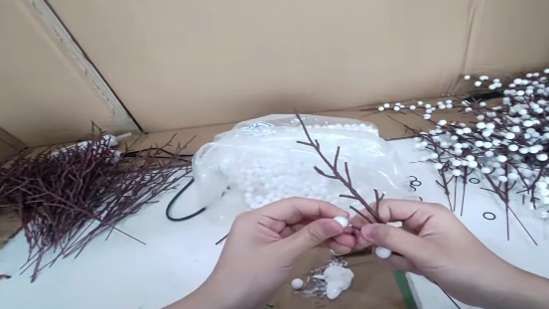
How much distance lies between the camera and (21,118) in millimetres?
668

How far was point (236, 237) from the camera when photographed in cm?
24.6

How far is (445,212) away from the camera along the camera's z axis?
0.732ft

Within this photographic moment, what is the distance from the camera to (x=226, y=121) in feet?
2.257

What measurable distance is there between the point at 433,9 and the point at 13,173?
0.760 meters

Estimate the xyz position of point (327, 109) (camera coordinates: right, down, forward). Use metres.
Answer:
(0.119, -0.133, 0.673)

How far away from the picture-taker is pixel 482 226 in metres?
0.330

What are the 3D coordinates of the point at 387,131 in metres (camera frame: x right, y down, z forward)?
(0.208, -0.055, 0.539)

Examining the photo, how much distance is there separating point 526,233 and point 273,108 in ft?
1.734

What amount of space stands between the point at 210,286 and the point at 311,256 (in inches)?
5.25

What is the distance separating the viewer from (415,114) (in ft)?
1.842

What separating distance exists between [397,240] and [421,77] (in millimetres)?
527

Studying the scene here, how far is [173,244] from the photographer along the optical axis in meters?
0.416

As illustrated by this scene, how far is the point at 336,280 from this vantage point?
31.0 centimetres

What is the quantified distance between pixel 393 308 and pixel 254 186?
25.9 cm

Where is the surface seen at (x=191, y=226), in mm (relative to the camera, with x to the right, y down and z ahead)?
(-102, 120, 438)

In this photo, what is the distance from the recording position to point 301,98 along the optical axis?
65.4 centimetres

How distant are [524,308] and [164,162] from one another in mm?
534
